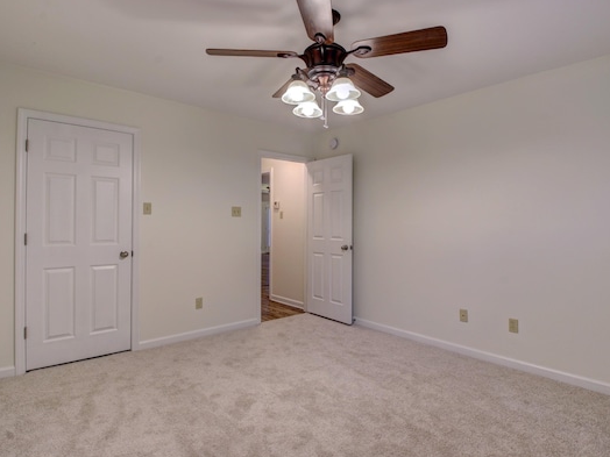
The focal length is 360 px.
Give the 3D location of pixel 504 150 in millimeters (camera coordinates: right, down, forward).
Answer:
(1685, -657, 2975)

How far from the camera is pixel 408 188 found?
3.69 meters

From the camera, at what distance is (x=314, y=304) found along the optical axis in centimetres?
460

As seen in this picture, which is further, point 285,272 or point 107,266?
point 285,272

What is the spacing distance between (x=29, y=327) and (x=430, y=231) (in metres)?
3.53

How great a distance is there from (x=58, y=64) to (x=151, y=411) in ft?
8.50

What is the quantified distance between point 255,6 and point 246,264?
272 centimetres

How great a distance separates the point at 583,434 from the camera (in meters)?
1.99

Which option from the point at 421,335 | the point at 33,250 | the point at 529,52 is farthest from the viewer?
the point at 421,335

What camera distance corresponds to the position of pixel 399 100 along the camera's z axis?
3403 millimetres

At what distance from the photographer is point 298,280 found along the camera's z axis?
504 cm

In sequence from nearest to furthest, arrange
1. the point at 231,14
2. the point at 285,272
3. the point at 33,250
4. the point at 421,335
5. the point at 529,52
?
the point at 231,14 < the point at 529,52 < the point at 33,250 < the point at 421,335 < the point at 285,272

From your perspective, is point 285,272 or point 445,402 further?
point 285,272

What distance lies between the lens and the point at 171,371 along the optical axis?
2877 millimetres

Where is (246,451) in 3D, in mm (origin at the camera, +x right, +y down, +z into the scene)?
(-302, 1157, 1872)

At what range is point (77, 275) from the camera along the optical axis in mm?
3079

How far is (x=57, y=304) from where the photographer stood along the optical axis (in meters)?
3.00

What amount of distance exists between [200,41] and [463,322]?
10.2ft

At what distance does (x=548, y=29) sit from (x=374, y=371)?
2.63 metres

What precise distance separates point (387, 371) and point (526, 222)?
1646mm

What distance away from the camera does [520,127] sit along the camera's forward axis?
2872 mm

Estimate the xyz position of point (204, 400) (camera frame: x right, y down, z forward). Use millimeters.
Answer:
(-665, 1142, 2401)

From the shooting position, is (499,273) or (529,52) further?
(499,273)
